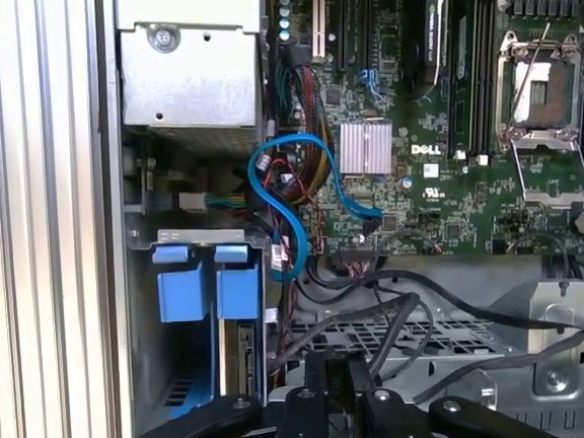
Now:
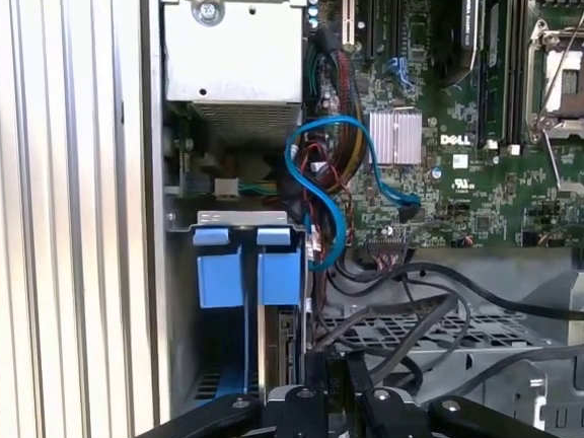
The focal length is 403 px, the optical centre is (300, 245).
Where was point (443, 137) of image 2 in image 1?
[414, 147]
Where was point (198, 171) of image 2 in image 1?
[164, 187]
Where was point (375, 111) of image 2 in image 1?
[346, 121]
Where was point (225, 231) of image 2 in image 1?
[185, 249]
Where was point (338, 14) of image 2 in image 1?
[309, 27]
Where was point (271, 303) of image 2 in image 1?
[230, 317]
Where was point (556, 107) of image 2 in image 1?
[524, 118]
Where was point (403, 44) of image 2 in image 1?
[373, 55]
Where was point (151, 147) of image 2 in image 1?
[109, 168]
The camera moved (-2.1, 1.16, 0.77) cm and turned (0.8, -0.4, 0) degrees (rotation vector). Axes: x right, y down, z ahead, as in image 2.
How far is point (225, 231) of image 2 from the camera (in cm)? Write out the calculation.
Match in image 1: (185, 249)
Lens distortion: small
Without the rotation = (185, 249) rotated by (-0.8, 0.4, 0) degrees = (188, 255)
Parallax in x = 188 - 225 = -37 px
Pixels from centre = 188 - 300 = -112 px
Depth = (focal length * move right - pixels from centre * move ahead) / parallax = (403 * (-2.1) - (-112) * 0.77) / (-37) = (-846.3 - (-86.24)) / (-37) = -760.06 / (-37) = 20.5 cm
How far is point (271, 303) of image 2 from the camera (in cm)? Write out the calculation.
Match in image 1: (230, 317)
Lens distortion: small
Without the rotation = (230, 317) rotated by (-0.8, 0.4, 0) degrees = (233, 323)
Parallax in x = 233 - 271 = -38 px
Pixels from centre = 233 - 300 = -67 px
Depth = (focal length * move right - pixels from centre * move ahead) / parallax = (403 * (-2.1) - (-67) * 0.77) / (-38) = (-846.3 - (-51.59)) / (-38) = -794.71 / (-38) = 20.9 cm
